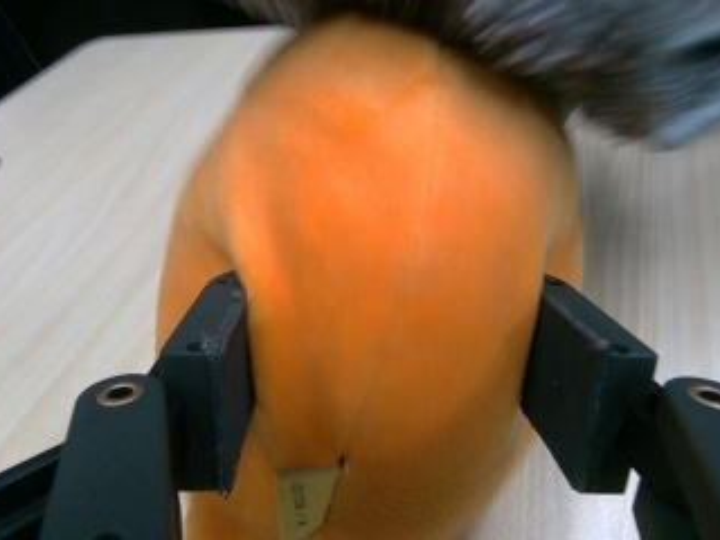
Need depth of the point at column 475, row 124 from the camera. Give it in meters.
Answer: ~0.087 meters
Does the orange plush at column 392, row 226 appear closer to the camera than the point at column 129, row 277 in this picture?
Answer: yes
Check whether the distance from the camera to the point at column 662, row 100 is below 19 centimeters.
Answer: yes
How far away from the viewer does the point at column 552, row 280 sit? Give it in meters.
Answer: ~0.098 meters
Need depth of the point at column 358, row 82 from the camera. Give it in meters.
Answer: ~0.090 meters
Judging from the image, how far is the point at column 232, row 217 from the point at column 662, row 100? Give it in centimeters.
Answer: ~10.7 centimeters
